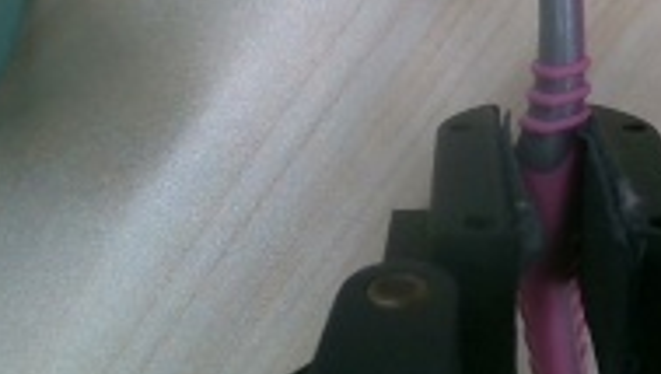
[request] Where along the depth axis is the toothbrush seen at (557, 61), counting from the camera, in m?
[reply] 0.090 meters
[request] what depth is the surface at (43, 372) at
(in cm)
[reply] 13.5 centimeters
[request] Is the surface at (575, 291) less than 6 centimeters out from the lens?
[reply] No
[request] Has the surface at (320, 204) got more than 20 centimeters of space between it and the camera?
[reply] No
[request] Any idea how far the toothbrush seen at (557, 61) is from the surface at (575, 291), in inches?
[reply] 1.3 inches
